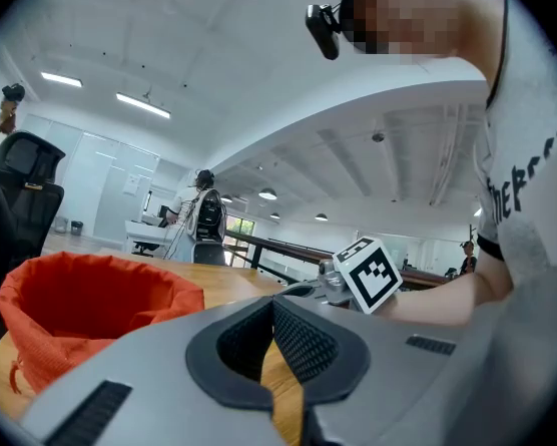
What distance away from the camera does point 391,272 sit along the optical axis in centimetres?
15.1

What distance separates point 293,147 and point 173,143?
3.191 meters

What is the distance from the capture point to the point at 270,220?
611.5cm

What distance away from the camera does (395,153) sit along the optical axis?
2.602 metres

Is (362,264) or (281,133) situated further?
(281,133)

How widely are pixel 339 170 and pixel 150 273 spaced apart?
432.0 cm

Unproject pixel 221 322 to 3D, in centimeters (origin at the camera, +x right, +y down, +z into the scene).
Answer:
(-2.9, 5.3, 6.8)

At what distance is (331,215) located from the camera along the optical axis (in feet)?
18.070

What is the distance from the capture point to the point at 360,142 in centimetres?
267.1

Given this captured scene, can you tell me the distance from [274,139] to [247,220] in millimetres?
4555

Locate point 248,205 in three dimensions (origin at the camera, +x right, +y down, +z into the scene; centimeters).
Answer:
(-118.8, -69.2, 597.0)

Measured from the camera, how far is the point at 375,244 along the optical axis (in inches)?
6.30

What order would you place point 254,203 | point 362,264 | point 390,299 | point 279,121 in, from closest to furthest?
1. point 362,264
2. point 390,299
3. point 279,121
4. point 254,203

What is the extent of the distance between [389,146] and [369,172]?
41.48 inches

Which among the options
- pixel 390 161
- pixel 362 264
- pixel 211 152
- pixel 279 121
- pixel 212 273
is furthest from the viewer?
pixel 211 152

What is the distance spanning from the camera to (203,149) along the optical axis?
3.769 m

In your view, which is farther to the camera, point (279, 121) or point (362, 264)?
point (279, 121)

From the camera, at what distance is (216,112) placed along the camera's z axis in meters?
2.839

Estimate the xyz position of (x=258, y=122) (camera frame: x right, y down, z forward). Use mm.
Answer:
(-265, -1419, 1896)

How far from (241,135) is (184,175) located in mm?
2813

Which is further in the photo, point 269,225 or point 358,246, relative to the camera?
point 269,225

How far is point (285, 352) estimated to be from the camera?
0.082 m

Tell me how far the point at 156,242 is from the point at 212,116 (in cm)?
321.4
